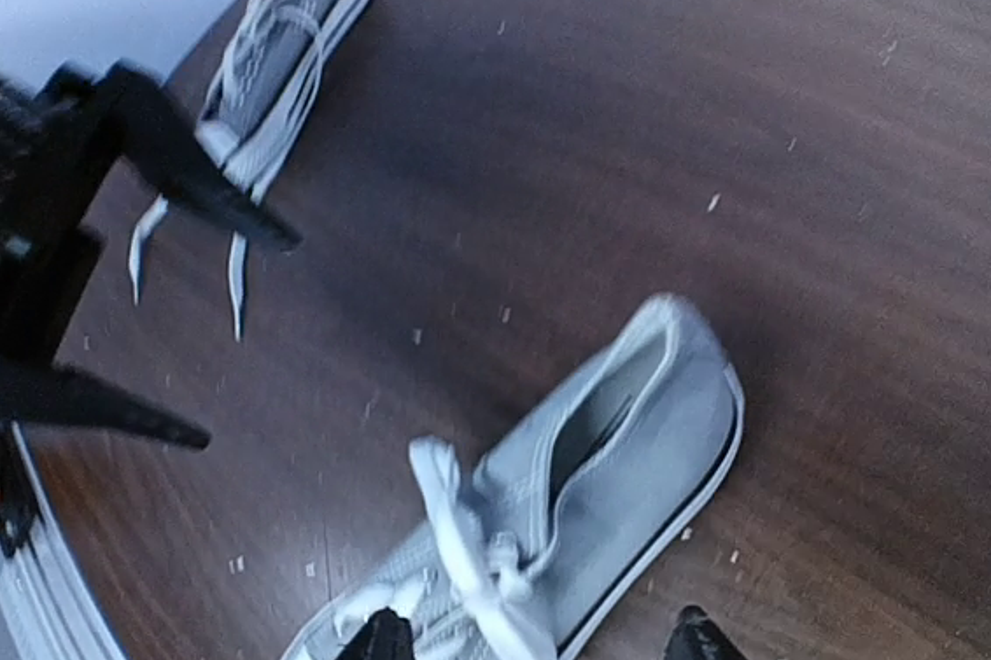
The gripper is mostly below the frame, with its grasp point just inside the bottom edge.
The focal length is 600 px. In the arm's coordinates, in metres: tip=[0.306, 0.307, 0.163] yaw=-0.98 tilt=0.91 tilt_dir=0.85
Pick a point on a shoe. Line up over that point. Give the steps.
Shoe: pixel (524, 555)
Going straight down, the gripper lands at: (651, 606)
Gap right in the picture ≈ -0.032 m
Gap up in the picture ≈ 0.020 m
Picture right, in the arm's axes = (cos(yaw), sin(yaw)) = (cos(-0.98), sin(-0.98)) = (0.557, -0.830)
Picture up, in the arm's axes = (-sin(yaw), cos(yaw)) = (0.830, 0.557)
Move = gap right * picture right + gap up * picture up = -0.032 * (0.557, -0.830) + 0.020 * (0.830, 0.557) = (-0.001, 0.038) m
Goal = tip + move = (0.306, 0.307) + (-0.001, 0.038) = (0.305, 0.345) m
Distance to move = sqrt((-0.001)^2 + 0.038^2) = 0.038 m
Lined up before moving (within 0.02 m)? 0.038 >= 0.02, so no
